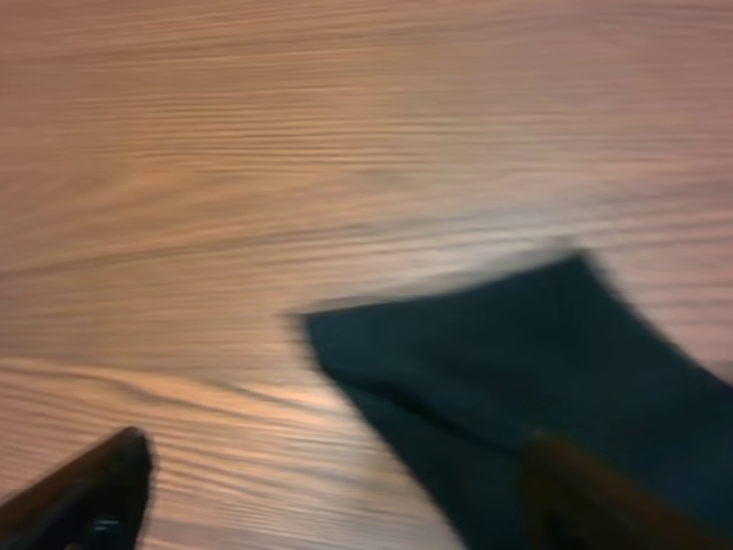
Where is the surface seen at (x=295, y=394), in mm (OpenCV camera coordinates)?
(-37, 62, 255)

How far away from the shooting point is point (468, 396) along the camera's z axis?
0.242m

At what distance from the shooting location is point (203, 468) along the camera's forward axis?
0.253 meters

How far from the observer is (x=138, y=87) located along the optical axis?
1.013 feet

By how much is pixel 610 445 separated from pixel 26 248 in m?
0.343

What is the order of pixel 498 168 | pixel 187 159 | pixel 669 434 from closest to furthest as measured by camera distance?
pixel 669 434 < pixel 498 168 < pixel 187 159

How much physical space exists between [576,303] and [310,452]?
0.149 meters

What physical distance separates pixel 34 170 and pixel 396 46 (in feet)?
0.798

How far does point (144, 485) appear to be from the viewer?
9.0 cm

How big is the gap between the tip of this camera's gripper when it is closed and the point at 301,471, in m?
0.167

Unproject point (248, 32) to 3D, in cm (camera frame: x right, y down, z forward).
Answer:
(-7.4, -15.2, 30.5)

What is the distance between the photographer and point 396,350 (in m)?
0.252

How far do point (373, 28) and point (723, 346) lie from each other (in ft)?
0.803

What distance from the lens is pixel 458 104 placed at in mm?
275

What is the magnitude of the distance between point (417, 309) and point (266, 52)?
0.599ft

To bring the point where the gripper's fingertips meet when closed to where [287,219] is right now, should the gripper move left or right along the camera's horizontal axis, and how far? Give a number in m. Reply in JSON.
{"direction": "left", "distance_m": 0.038}

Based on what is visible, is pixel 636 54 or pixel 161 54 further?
pixel 161 54

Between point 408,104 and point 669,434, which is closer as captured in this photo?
point 669,434

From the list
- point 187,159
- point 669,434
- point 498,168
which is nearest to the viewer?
point 669,434

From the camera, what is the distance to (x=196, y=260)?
0.913 ft

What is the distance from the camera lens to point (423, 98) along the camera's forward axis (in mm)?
279

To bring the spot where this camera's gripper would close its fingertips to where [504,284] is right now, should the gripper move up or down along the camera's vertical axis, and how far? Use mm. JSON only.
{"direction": "up", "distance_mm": 30}

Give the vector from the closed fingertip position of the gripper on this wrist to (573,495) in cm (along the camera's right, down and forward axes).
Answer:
(3.8, -0.1, -1.8)

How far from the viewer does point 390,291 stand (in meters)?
0.259

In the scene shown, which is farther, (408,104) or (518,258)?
(408,104)

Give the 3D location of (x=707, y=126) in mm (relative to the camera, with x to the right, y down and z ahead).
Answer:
(168, -74, 254)

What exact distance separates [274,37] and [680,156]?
0.769 ft
